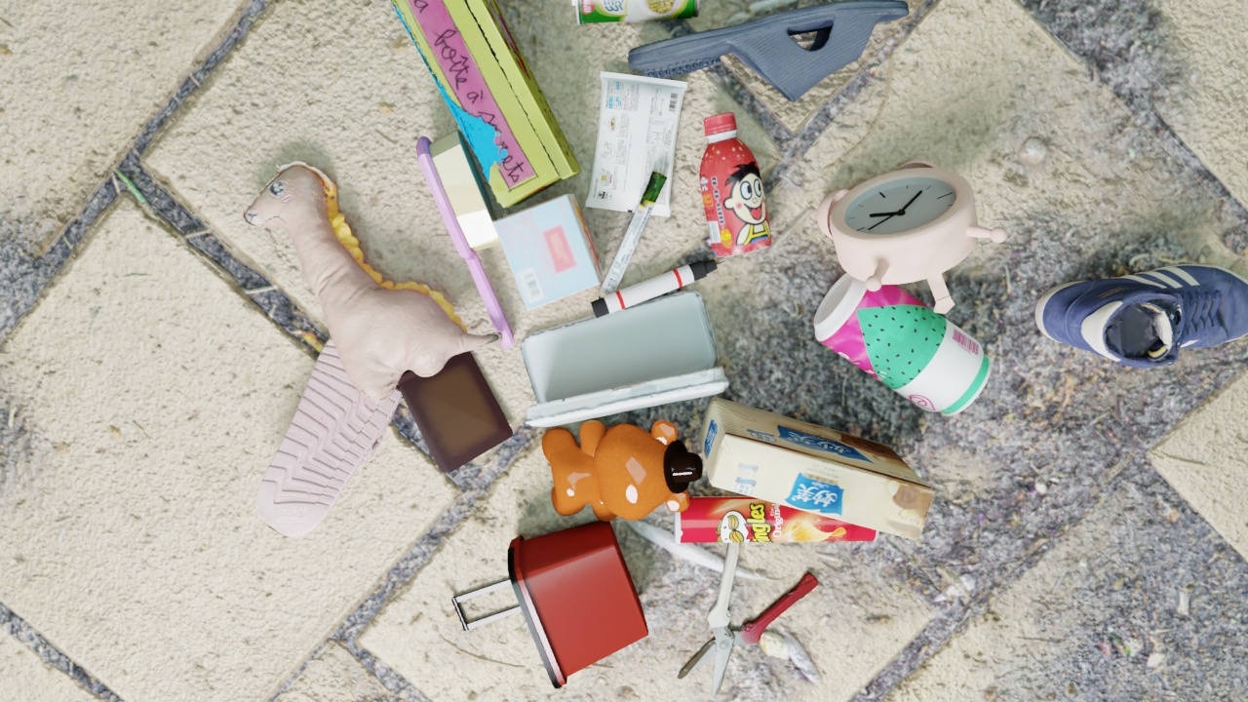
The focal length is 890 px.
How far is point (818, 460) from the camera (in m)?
0.872
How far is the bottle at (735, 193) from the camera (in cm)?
89.4
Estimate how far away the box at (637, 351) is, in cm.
91.1
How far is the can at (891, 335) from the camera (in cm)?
90.6
